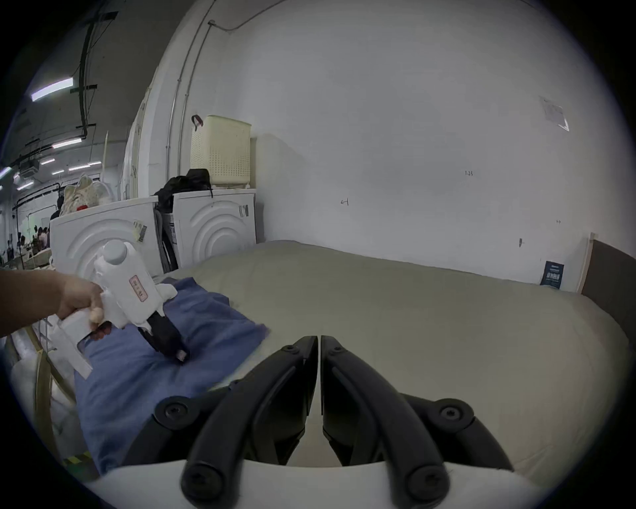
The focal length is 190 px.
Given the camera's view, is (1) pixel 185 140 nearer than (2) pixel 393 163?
No

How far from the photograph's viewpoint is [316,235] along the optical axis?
114.2 cm

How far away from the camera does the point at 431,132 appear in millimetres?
669

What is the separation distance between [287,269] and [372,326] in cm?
42.1

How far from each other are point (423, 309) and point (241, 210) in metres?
1.085

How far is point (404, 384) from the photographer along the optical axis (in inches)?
9.04

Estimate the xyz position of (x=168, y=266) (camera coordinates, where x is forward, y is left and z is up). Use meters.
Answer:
(0.761, 0.764, -0.058)

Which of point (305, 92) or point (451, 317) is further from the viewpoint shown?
point (305, 92)

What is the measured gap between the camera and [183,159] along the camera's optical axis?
131.2cm

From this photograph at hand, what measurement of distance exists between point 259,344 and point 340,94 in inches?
47.97

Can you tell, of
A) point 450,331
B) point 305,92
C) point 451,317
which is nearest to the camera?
point 450,331

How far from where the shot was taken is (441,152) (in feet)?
2.219

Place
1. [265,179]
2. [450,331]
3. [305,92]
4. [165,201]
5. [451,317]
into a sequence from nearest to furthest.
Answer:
[450,331]
[451,317]
[165,201]
[305,92]
[265,179]

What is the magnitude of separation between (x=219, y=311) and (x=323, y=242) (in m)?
0.804

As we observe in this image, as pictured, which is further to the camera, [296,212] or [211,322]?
[296,212]

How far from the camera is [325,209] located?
42.14 inches

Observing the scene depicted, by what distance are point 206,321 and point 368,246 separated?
2.766 feet

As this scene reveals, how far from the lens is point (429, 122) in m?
0.657

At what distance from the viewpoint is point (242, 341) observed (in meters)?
0.321

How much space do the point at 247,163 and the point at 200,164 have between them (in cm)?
33.9

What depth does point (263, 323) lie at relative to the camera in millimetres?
390

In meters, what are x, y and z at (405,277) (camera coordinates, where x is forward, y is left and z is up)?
(0.661, -0.330, -0.087)

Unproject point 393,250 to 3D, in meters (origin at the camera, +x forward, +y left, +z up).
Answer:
(0.923, -0.385, 0.023)
